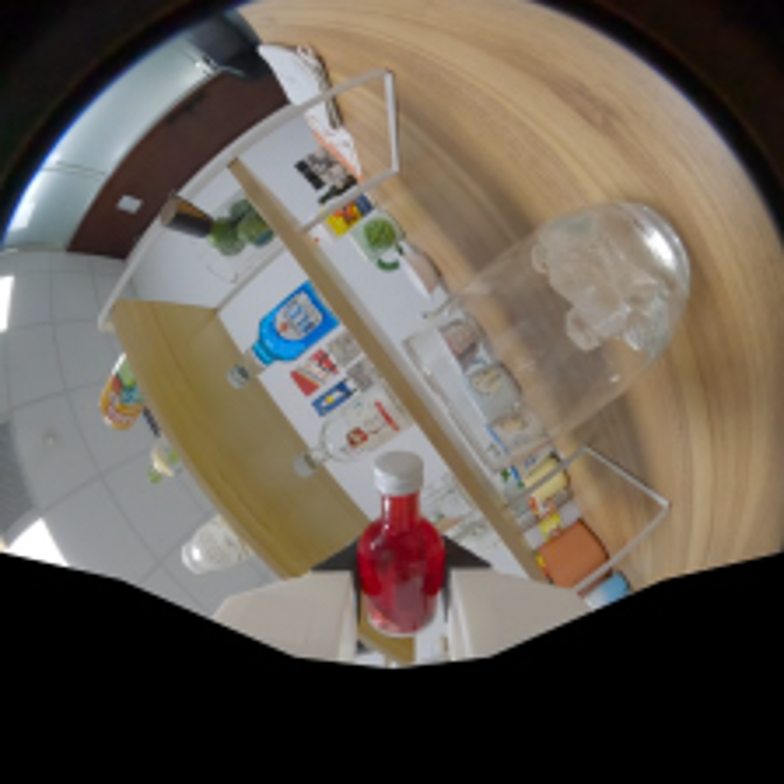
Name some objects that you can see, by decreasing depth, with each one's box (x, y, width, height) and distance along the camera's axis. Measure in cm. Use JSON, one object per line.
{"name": "orange box", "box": [539, 522, 70, 66], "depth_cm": 57.1}
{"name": "clear glass bottle", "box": [182, 514, 70, 60], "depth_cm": 22.7}
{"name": "clear glass bottle", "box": [294, 378, 119, 98], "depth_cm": 19.9}
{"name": "blue bottle", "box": [228, 280, 112, 108], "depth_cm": 18.8}
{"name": "dark cylindrical cup", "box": [158, 192, 56, 46], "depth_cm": 12.2}
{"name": "clear glass bottle", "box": [406, 203, 284, 266], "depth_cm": 7.8}

